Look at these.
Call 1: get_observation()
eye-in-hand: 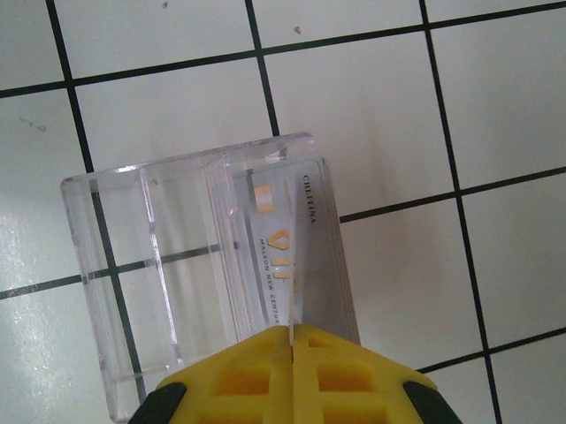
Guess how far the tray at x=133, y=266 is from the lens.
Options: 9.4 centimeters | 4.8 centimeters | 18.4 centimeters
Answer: 18.4 centimeters
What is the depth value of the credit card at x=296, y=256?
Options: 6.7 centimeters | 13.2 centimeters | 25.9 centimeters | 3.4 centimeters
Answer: 13.2 centimeters
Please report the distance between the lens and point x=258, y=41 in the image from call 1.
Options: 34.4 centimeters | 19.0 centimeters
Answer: 19.0 centimeters
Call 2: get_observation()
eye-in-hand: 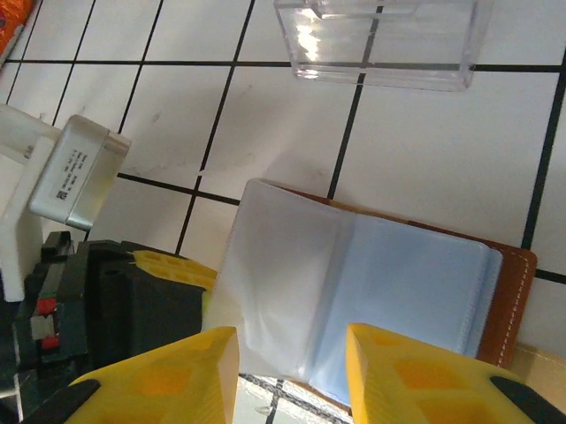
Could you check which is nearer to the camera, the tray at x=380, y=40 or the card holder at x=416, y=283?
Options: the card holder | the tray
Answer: the card holder
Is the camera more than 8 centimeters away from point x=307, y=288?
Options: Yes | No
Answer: Yes
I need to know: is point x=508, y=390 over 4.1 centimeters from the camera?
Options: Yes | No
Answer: Yes
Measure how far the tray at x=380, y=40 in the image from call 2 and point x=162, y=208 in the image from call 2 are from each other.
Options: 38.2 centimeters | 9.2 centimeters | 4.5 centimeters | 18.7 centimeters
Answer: 18.7 centimeters
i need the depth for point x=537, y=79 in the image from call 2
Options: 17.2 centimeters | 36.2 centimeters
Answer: 17.2 centimeters
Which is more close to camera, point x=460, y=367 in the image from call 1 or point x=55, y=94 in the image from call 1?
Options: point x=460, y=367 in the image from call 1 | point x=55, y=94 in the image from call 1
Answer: point x=55, y=94 in the image from call 1
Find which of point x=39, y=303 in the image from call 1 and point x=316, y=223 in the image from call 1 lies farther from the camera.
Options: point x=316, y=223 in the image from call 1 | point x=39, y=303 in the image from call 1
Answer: point x=39, y=303 in the image from call 1
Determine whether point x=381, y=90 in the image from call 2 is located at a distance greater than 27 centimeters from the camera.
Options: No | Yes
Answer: No
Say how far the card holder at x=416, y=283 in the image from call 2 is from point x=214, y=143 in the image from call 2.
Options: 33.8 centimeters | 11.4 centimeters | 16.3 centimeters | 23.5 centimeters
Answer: 16.3 centimeters
